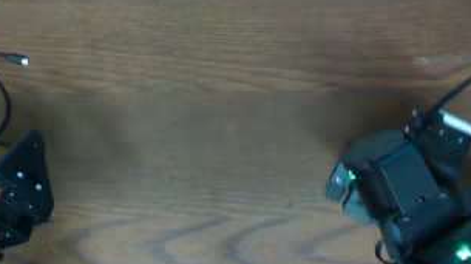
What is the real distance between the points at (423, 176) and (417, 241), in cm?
5.4
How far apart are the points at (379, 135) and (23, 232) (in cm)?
32.4
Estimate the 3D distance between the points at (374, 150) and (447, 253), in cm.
10.5
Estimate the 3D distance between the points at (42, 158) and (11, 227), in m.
0.075
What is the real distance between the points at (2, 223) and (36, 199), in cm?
3.5
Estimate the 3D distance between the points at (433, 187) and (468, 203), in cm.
17.1
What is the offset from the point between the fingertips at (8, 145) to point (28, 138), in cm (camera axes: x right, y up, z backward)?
2.9, 0.8, 4.4
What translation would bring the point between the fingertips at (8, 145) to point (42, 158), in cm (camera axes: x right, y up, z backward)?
4.1, -1.1, 3.9
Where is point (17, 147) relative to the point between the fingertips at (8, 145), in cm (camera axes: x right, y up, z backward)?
2.3, -0.1, 5.9
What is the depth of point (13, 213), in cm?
63.6
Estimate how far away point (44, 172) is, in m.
0.646
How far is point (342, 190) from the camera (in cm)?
73.4
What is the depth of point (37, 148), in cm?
65.4
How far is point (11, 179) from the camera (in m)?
0.600
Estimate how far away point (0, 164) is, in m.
0.608
